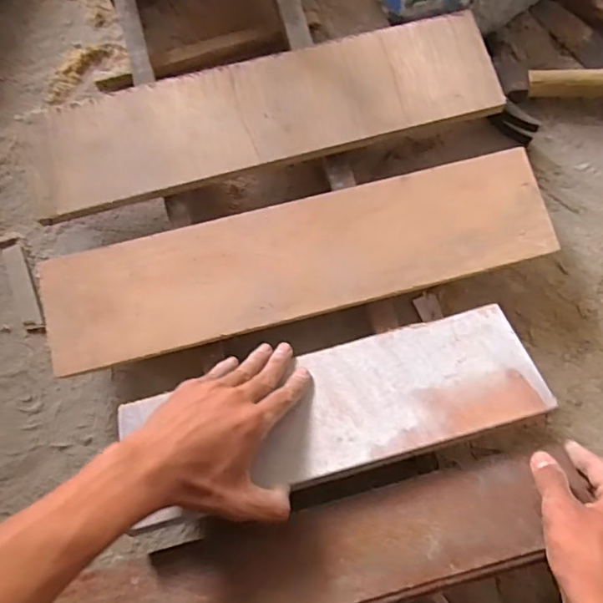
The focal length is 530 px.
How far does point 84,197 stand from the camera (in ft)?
1.683

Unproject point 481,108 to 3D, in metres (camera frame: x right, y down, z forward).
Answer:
(0.185, -0.198, 0.542)

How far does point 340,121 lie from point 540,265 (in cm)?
25.8

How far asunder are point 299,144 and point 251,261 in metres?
0.131

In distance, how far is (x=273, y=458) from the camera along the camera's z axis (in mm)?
430

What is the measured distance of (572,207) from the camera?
0.574 m

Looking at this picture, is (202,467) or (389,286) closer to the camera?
(202,467)

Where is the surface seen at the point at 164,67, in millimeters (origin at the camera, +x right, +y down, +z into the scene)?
(-156, -267, 602)

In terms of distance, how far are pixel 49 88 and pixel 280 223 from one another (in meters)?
0.334

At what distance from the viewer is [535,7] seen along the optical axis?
0.629 metres

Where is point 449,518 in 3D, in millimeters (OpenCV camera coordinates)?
(117, 171, 417)

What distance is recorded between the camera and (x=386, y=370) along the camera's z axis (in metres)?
0.466

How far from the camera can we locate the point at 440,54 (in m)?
0.548

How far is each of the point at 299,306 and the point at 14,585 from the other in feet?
0.990

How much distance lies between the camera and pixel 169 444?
14.54 inches

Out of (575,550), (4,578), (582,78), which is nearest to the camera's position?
(4,578)

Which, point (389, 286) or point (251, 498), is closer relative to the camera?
point (251, 498)

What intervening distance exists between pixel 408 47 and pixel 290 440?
1.354 feet

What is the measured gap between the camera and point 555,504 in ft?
1.225

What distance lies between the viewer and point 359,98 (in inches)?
21.10

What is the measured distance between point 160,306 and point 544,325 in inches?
15.26

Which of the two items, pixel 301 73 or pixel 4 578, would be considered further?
pixel 301 73

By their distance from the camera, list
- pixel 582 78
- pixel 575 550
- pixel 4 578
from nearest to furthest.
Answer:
1. pixel 4 578
2. pixel 575 550
3. pixel 582 78
